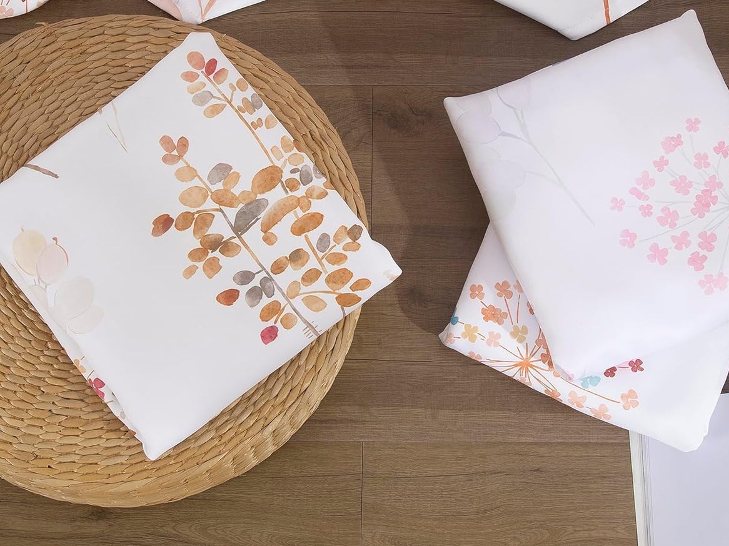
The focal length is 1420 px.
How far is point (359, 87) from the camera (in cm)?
129.5
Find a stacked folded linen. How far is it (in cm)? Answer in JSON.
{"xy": [623, 232], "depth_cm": 114.9}
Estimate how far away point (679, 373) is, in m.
1.172
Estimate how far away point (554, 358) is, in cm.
114.7
